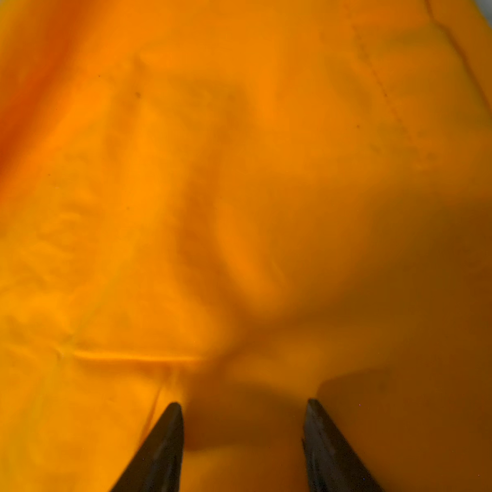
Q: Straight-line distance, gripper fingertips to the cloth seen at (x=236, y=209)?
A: That's about 66 mm.
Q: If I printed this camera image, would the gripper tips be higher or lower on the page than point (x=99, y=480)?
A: In the camera image, the gripper tips appear higher than point (x=99, y=480).
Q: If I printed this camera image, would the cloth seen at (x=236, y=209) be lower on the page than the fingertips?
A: No.
